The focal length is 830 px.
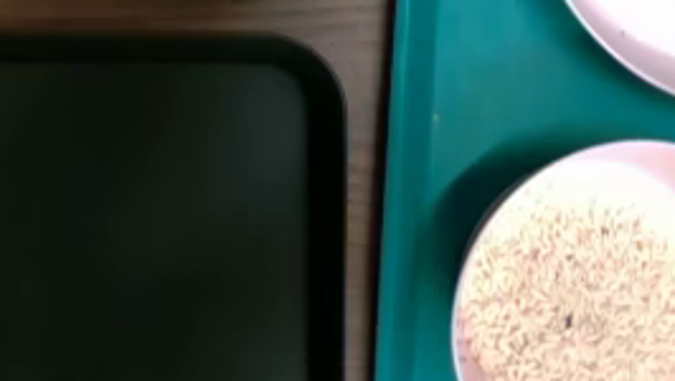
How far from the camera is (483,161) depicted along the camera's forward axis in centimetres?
30.1

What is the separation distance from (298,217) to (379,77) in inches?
2.28

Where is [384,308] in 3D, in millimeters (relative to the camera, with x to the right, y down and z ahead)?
(17, 42, 297)

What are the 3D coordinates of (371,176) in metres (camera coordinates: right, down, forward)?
(0.013, -0.005, 0.299)

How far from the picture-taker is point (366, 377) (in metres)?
0.308

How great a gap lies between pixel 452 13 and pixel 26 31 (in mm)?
147

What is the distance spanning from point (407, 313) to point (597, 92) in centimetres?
10.8

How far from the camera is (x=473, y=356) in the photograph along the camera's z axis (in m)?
0.293

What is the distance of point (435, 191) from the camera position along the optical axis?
0.302 metres

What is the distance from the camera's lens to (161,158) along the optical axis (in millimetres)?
293

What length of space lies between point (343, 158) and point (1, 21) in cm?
12.4

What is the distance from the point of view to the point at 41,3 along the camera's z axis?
0.282 metres

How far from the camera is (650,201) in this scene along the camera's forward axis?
29.7 centimetres

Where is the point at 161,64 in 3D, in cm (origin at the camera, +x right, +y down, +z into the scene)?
(-6.0, -4.4, 28.8)

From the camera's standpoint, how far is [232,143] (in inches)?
11.56

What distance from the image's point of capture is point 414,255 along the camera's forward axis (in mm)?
304

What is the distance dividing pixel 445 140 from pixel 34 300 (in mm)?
155

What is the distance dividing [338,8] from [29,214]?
5.05 inches
